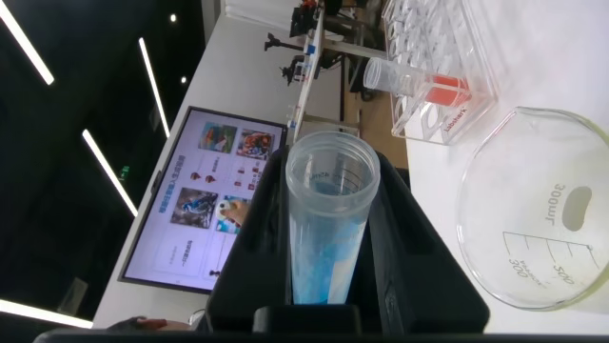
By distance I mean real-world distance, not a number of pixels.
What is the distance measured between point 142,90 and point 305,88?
3.56 meters

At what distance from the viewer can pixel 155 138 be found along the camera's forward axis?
557.0cm

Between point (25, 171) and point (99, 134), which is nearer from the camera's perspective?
point (25, 171)

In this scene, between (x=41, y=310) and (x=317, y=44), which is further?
(x=41, y=310)

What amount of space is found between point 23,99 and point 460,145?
4.41m

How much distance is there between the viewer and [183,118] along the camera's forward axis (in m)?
3.62

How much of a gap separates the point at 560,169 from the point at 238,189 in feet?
9.80

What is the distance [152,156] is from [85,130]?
5.033 ft

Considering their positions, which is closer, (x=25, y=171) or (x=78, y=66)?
(x=25, y=171)

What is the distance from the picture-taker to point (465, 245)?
0.499 ft

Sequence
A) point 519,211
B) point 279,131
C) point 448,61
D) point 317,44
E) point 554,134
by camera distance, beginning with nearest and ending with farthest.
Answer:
1. point 554,134
2. point 519,211
3. point 448,61
4. point 317,44
5. point 279,131

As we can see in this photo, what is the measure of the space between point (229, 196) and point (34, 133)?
2.51m

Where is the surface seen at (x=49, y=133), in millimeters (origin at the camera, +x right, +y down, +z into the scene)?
(-3006, -439, 3669)

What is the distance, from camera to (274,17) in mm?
4726

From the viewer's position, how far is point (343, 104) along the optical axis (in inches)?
170.17

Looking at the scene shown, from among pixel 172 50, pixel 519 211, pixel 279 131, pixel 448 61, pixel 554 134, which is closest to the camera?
pixel 554 134

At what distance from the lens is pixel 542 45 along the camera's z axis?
0.827 feet

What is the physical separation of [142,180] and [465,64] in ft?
19.56

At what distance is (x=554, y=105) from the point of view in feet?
0.76

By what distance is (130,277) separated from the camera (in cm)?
250.2

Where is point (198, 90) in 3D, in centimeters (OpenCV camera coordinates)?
(-131.7, -104.8, 401.1)

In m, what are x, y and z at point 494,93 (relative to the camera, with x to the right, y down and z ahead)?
(0.191, -0.075, 0.298)

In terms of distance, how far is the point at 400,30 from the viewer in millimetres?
408
